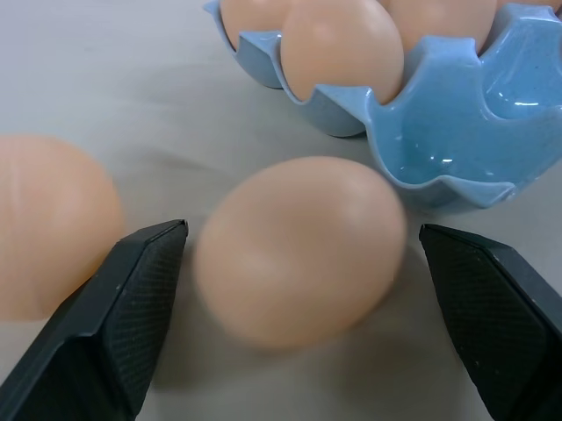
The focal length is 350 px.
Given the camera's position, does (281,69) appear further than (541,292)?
Yes

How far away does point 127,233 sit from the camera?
0.107 meters

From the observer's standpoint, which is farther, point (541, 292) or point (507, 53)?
point (507, 53)

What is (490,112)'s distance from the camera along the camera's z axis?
0.104 meters

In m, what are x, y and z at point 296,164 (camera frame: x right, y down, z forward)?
(0.003, -0.011, 0.079)

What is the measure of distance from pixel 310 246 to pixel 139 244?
0.115ft

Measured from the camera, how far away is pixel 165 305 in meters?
0.079

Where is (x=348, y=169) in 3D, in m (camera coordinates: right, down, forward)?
(0.015, -0.009, 0.077)

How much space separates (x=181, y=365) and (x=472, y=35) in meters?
0.134

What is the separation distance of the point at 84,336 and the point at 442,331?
80 millimetres

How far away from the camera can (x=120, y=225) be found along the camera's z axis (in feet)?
0.286

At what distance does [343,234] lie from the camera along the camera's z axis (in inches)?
2.76

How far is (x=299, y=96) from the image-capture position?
0.348ft

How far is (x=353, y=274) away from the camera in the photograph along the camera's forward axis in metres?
0.070

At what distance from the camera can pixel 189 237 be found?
0.104 m

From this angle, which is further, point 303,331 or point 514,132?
point 514,132

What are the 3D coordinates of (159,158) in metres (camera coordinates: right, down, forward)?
(-0.044, -0.020, 0.126)

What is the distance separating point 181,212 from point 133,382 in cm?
5.7

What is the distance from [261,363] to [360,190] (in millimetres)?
47

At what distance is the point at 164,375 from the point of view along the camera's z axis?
8.2cm
